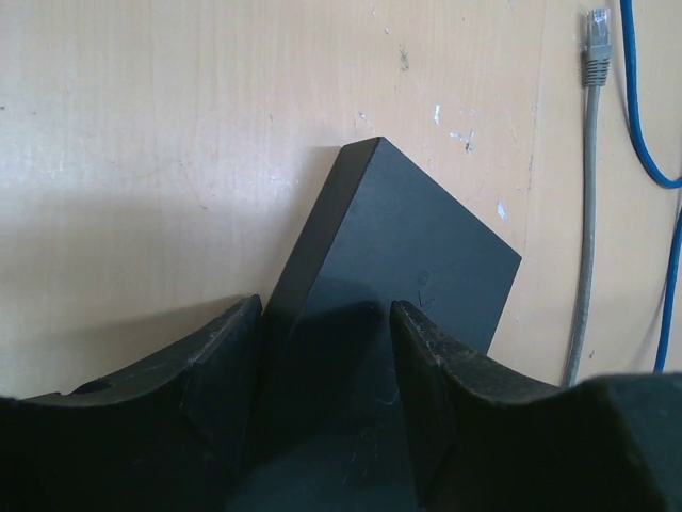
Out of the surface at (568, 30) and the surface at (340, 154), the one further from the camera is the surface at (568, 30).
From the lens, the surface at (660, 170) is about 0.329 metres away.
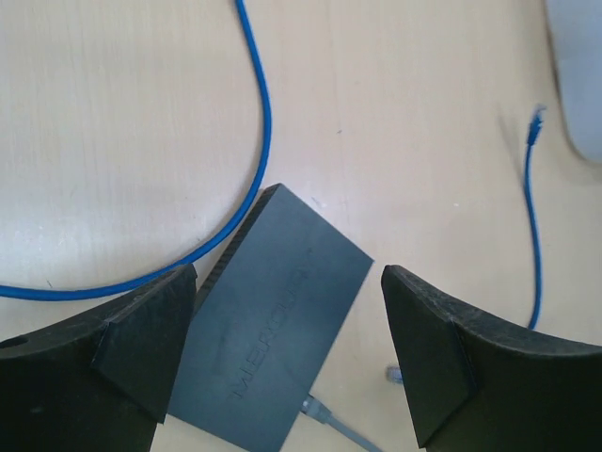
Out of the surface at (163, 351) and the surface at (61, 399), the one further from the camera is the surface at (163, 351).
From the lens, the surface at (345, 194) is about 0.311 metres away.
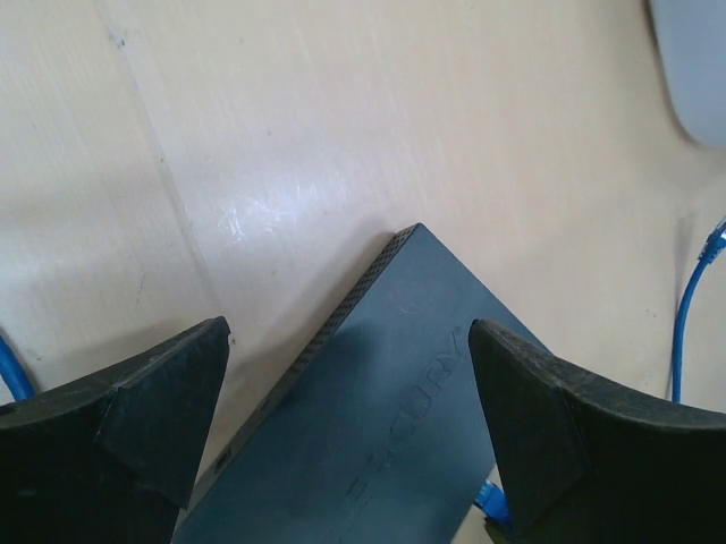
Out of the surface at (324, 343) and the surface at (471, 59), the one further from the camera is the surface at (471, 59).
From the lens, the surface at (445, 459) is about 0.185 metres away.
